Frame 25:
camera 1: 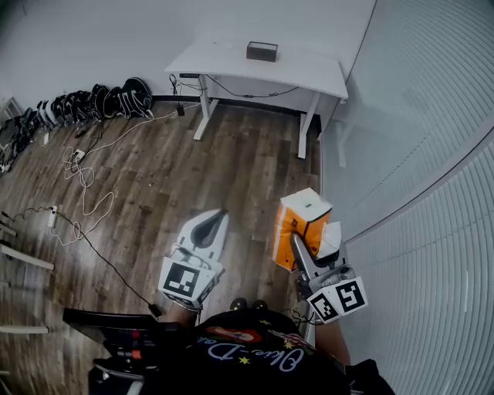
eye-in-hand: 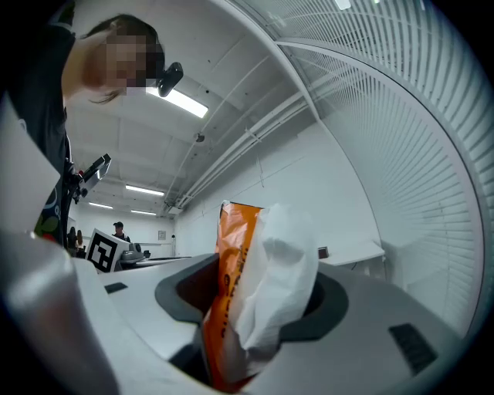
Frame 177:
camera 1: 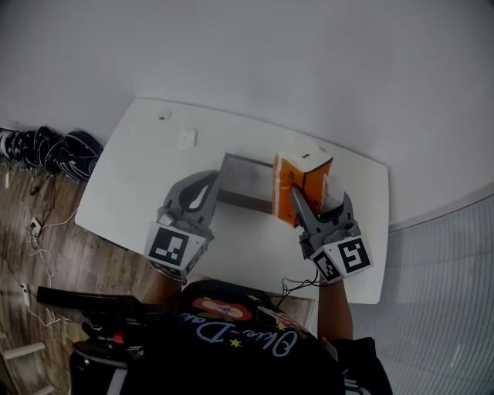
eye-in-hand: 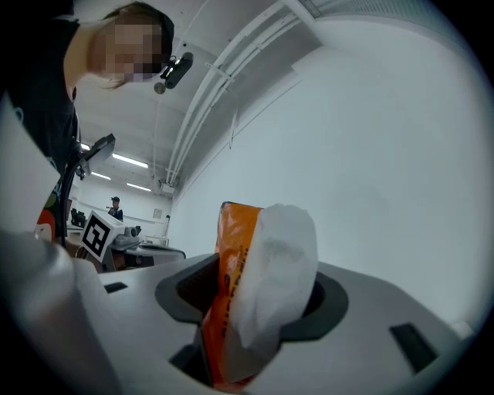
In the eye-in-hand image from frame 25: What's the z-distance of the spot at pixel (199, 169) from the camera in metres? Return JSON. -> {"value_m": 3.33}
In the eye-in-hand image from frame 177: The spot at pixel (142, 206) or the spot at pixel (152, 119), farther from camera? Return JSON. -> {"value": "spot at pixel (142, 206)"}
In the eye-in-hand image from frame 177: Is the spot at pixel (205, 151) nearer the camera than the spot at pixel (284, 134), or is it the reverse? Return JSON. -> {"value": "spot at pixel (284, 134)"}
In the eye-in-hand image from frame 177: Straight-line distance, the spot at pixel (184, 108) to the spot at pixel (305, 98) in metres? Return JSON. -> {"value_m": 2.88}
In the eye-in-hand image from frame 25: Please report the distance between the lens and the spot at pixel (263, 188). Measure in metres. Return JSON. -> {"value_m": 2.15}
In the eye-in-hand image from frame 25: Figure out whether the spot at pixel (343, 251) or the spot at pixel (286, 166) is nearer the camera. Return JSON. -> {"value": "spot at pixel (343, 251)"}
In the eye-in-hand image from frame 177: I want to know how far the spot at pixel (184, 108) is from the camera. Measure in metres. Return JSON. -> {"value_m": 2.15}
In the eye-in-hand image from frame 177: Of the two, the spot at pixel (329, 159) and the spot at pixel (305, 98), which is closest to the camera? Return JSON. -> {"value": "spot at pixel (329, 159)"}
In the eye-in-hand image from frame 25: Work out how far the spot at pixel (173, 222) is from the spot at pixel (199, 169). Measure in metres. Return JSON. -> {"value_m": 5.55}
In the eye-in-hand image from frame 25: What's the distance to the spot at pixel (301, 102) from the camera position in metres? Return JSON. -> {"value_m": 1.33}
